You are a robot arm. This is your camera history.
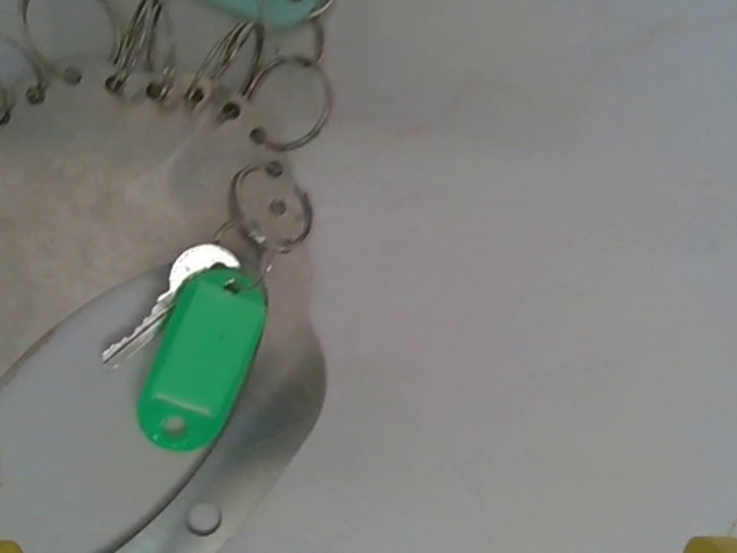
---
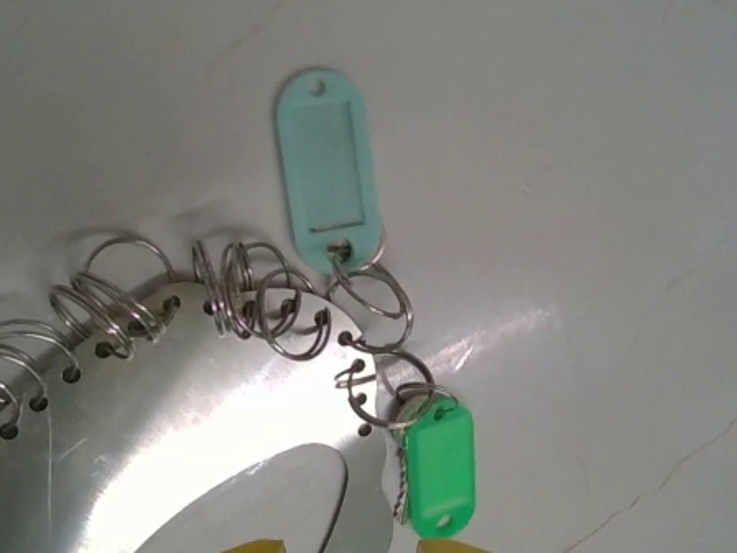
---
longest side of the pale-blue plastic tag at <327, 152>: 0.041 meters.
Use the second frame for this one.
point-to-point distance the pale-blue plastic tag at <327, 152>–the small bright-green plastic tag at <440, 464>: 0.095 meters.
